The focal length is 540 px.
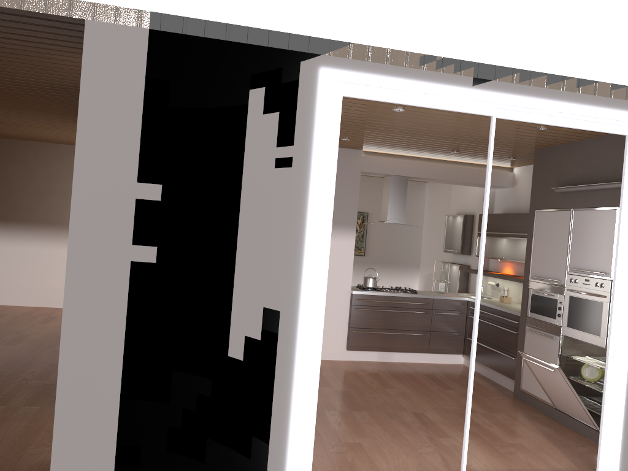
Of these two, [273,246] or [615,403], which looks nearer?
[273,246]

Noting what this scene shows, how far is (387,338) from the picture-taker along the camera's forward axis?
6990mm

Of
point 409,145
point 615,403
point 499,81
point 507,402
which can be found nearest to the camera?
point 499,81

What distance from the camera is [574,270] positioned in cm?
516

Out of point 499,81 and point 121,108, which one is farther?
point 499,81

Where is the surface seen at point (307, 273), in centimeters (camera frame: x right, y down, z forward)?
(-4, 23, 332)

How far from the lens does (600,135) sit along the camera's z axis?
4.93 m

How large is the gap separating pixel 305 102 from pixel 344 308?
408 centimetres

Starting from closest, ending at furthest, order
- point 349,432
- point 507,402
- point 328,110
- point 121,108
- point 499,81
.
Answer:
point 121,108 < point 328,110 < point 499,81 < point 349,432 < point 507,402

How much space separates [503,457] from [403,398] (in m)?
1.45

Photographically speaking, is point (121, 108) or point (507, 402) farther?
point (507, 402)

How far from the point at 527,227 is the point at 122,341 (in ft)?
16.3

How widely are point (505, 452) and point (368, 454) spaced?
3.76 ft

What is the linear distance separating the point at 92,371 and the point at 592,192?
4.42 meters

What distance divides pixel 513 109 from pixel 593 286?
2.17 m

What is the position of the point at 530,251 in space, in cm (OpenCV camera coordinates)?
(233, 18, 586)

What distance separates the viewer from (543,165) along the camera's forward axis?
576 cm

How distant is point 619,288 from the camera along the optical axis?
12.6 ft

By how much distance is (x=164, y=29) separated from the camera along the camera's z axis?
311 centimetres

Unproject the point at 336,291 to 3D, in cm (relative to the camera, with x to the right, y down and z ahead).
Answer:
(28, 71, 692)

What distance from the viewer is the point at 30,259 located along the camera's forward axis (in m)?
8.91

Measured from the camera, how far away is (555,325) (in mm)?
5375

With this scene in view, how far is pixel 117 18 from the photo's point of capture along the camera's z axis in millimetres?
3059
